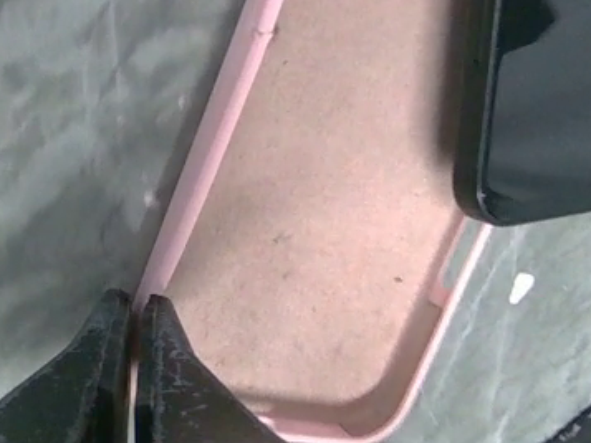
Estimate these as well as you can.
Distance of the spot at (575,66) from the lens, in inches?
7.3 inches from the camera.
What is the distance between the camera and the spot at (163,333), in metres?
0.113 metres from the camera.
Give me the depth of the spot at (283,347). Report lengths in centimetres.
About 17.9 centimetres.
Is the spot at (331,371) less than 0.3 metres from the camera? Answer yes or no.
Yes
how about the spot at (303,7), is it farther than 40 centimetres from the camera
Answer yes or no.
No
